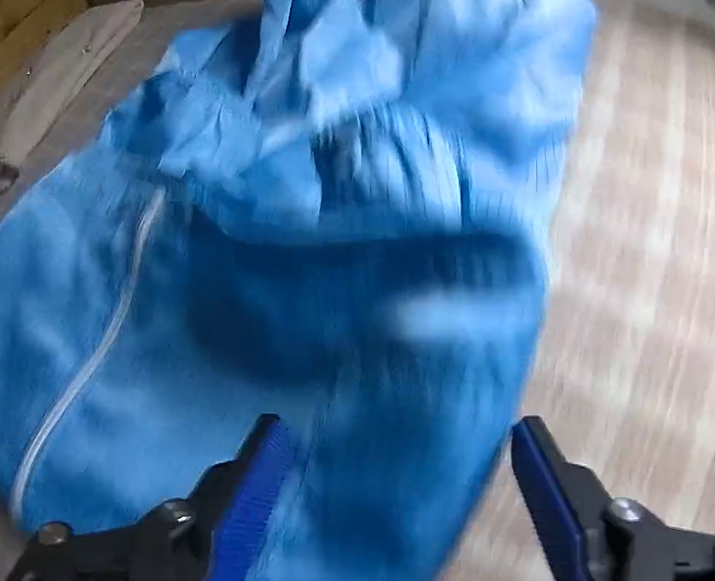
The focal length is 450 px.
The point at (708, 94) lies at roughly 19.3 cm from the camera.
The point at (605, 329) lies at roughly 15.7 cm from the camera.
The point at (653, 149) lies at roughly 18.6 cm from the camera.
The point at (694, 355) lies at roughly 14.2 cm from the camera.
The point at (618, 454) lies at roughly 13.6 cm from the camera.
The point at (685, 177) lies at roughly 17.5 cm from the camera.
